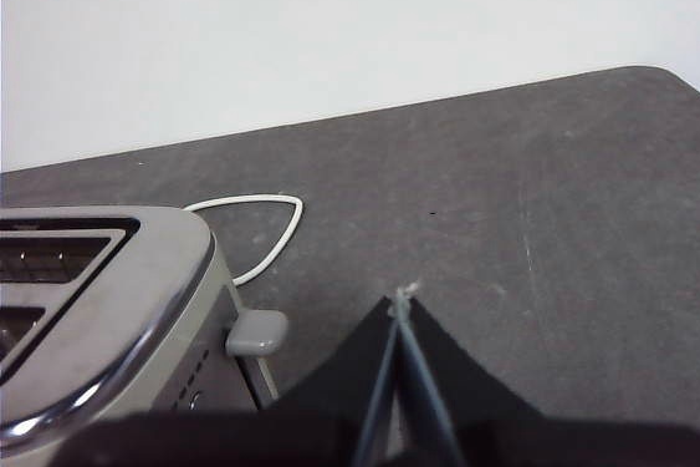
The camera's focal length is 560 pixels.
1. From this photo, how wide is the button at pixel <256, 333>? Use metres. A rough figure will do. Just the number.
0.03
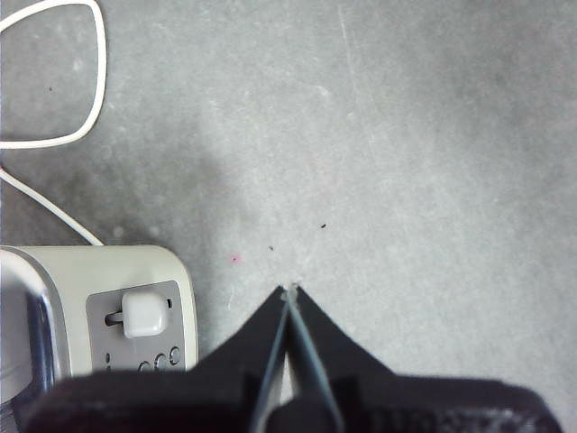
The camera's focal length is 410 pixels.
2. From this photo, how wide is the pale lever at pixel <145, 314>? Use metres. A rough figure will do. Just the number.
0.03
